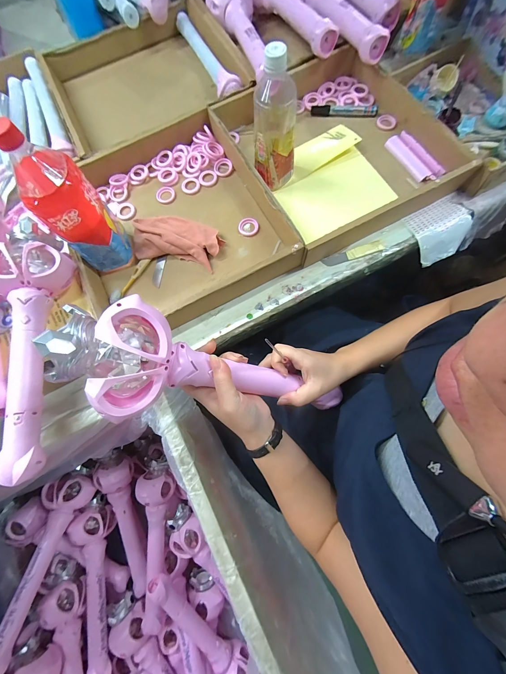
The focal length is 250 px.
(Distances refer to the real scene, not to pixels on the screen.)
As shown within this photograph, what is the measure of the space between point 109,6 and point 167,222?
57.1cm

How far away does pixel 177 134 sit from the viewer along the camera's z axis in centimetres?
51.8

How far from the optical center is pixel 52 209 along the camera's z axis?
0.34 metres

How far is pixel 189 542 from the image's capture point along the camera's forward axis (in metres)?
0.58

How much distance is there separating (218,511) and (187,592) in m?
0.44

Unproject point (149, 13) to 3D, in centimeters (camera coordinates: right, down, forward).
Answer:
(-23.2, -71.8, 59.2)

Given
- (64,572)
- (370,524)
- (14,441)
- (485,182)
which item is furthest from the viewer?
(64,572)

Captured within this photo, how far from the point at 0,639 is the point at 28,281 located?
26.24 inches

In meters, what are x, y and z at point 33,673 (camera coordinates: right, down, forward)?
(-0.414, 0.634, 0.439)

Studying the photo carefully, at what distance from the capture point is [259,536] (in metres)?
0.46

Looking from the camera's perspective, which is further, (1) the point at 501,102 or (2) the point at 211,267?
(1) the point at 501,102

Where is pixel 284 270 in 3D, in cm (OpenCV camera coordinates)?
(5.4, -11.4, 44.7)

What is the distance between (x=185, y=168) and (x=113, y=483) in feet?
2.33

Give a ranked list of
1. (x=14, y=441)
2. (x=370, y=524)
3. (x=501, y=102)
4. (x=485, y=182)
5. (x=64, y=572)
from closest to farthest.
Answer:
(x=370, y=524) → (x=14, y=441) → (x=485, y=182) → (x=501, y=102) → (x=64, y=572)

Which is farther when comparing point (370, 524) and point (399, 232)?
point (399, 232)

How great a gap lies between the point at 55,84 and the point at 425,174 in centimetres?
78.8

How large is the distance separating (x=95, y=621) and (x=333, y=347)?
0.81 meters

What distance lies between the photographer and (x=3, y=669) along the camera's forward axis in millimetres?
428

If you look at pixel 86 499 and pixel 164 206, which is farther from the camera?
pixel 86 499

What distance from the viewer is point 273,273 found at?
1.442ft

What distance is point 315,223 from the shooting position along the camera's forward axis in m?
0.53

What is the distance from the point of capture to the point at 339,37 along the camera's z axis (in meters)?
0.54

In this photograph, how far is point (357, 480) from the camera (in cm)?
22.4
